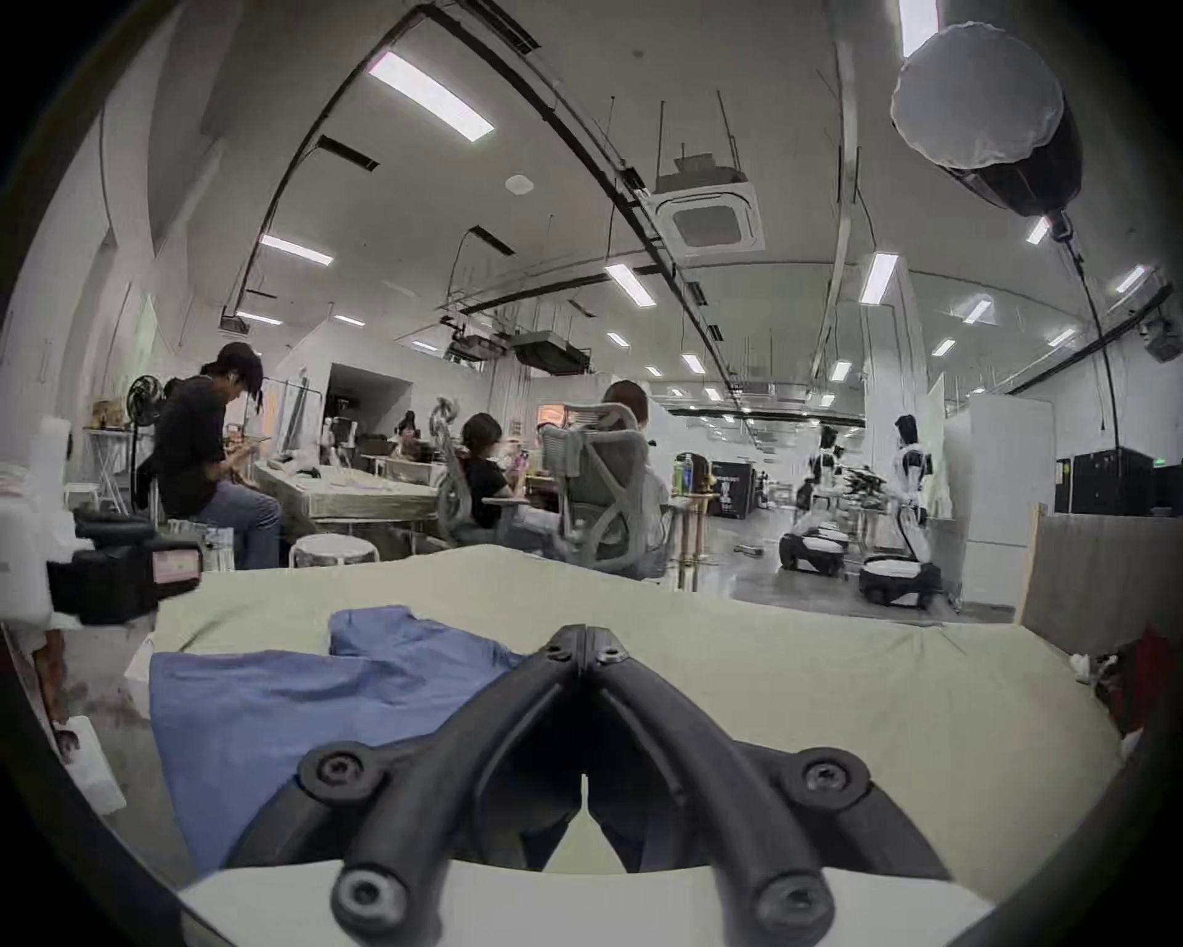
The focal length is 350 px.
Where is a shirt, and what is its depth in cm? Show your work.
Pixel: (482, 475)
Edge pixels: (482, 458), (494, 526)
Apparent span = sqrt((494 - 482)^2 + (526 - 458)^2) = 69 px
Actual span: about 36.3 cm
Depth = focal length * actual span / apparent span = 350 * 36.3 / 69 = 184.1 cm
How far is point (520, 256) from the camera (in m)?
5.787
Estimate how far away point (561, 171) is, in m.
3.623
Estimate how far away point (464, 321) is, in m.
6.464
